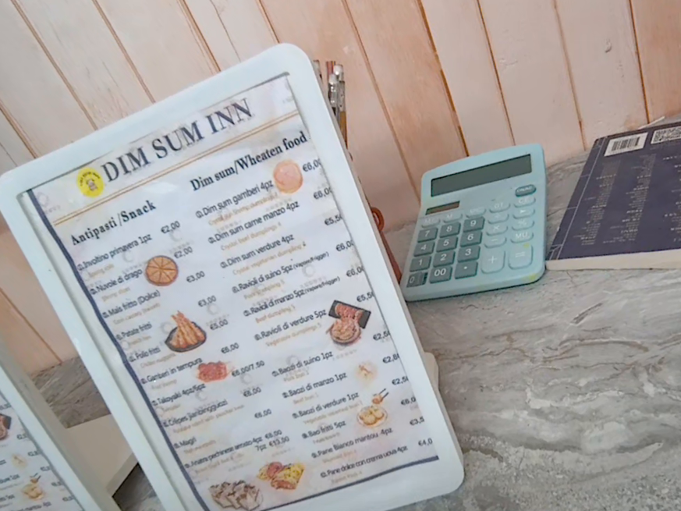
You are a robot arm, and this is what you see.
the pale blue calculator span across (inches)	4.6
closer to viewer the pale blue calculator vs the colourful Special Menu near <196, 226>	colourful Special Menu
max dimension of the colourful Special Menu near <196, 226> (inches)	7.8
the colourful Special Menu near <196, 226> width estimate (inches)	5.4
